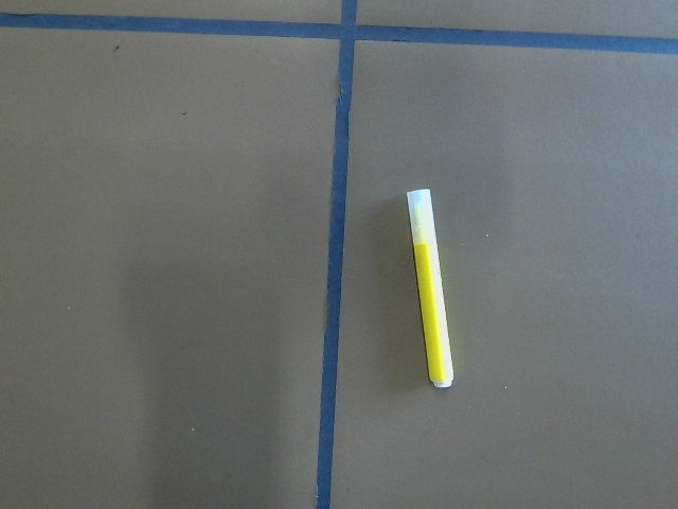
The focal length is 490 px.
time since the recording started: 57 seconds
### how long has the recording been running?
it's been running for 57 seconds.

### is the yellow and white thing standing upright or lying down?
lying down

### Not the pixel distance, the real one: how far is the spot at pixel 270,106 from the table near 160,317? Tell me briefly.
About 166 millimetres apart.

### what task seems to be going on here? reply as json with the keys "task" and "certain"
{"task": "maybe picking up or moving a marker", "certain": false}

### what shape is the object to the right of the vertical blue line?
a long, thin stick

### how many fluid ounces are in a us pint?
there are 16 us fluid ounces in a us pint.

